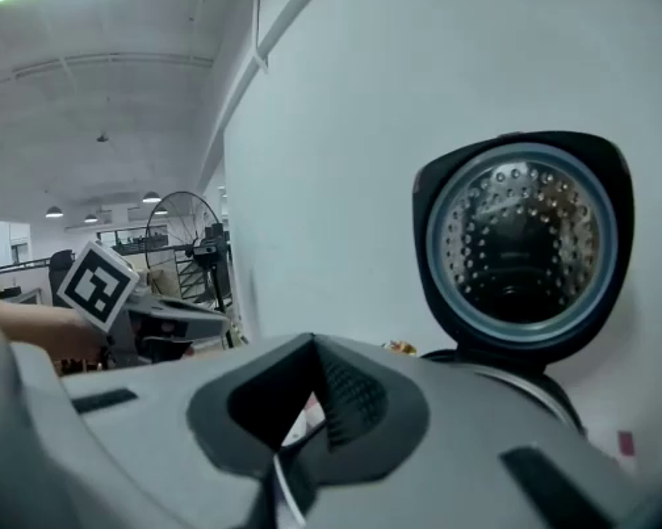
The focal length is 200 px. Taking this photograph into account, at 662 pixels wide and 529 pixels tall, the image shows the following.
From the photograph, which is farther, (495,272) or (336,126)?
(336,126)

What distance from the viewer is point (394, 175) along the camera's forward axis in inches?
16.08

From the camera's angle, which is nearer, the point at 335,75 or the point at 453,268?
the point at 453,268

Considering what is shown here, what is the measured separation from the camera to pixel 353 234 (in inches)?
21.30

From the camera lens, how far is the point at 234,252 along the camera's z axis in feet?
5.177

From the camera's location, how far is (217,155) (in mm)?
2014

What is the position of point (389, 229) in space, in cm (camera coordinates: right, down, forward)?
(13.8, -8.2, 45.4)

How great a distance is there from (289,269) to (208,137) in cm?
226.2

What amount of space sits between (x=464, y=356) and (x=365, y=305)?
0.321 metres

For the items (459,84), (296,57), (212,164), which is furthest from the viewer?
(212,164)

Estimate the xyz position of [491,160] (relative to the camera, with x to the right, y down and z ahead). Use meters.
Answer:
(0.180, -0.108, 0.168)

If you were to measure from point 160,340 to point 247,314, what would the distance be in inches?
59.49

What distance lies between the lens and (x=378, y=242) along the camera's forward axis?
0.483 m

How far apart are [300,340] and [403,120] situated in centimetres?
46.7

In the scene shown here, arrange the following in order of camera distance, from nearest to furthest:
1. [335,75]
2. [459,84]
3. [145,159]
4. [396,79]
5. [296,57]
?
1. [459,84]
2. [396,79]
3. [335,75]
4. [296,57]
5. [145,159]

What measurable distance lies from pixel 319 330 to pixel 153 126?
442.6cm

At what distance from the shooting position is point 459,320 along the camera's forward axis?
0.253 meters

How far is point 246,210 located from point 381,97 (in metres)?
1.070

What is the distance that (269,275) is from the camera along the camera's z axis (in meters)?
1.047

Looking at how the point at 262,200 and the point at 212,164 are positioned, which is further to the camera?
the point at 212,164

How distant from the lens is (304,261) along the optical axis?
760 millimetres

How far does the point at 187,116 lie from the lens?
7.812ft

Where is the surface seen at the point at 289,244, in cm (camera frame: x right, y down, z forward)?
(-17.5, -8.2, 82.1)
